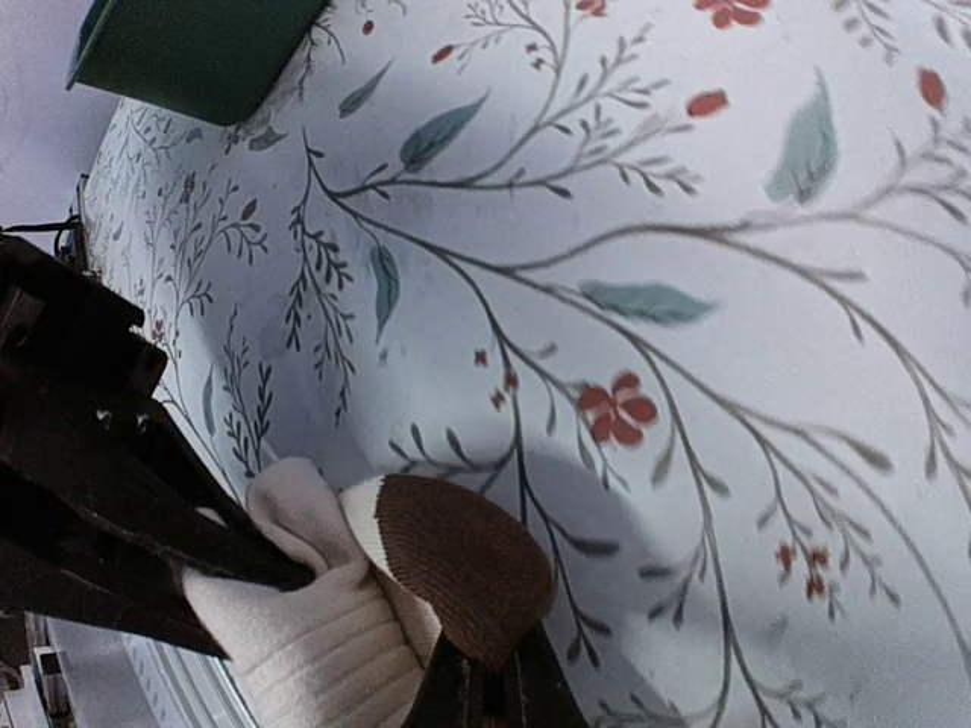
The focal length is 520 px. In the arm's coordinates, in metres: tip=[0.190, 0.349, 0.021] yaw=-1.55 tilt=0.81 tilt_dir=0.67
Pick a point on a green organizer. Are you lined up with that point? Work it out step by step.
Green organizer: at (204, 59)
Where the gripper would land if it went straight down: (521, 610)
Offset right in the image ≈ -0.110 m
Offset up in the image ≈ 0.182 m
Image right, in the arm's axes = (cos(yaw), sin(yaw)) = (cos(-1.55), sin(-1.55)) = (0.021, -1.000)
Image up, in the arm's axes = (-sin(yaw), cos(yaw)) = (1.000, 0.021)
Move = offset right × image right + offset up × image up = -0.110 × (0.021, -1.000) + 0.182 × (1.000, 0.021) = (0.180, 0.114) m
Target = tip + move = (0.190, 0.349) + (0.180, 0.114) = (0.370, 0.463) m
Distance to move = √(0.180² + 0.114²) = 0.213 m
Lined up (within 0.02 m)? 0.213 ≥ 0.02, so no
